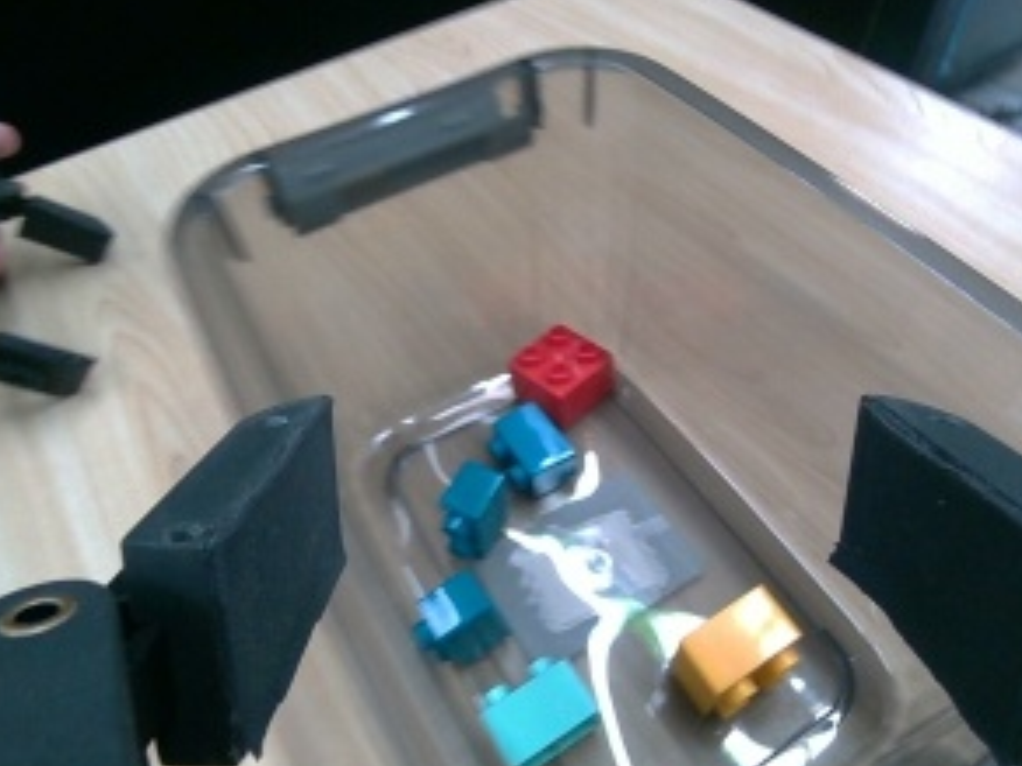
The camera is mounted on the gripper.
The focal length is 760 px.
1. Set the gripper width for the orange toy brick near x=736, y=652: how wide is it? Roughly is fine.
3 centimeters
2. Set the gripper width for the red brick near x=565, y=369: how wide is it? Roughly is fine.
4 centimeters
3. From end to end, how long is the orange toy brick near x=736, y=652?
1. 4 centimeters
2. 7 centimeters
1
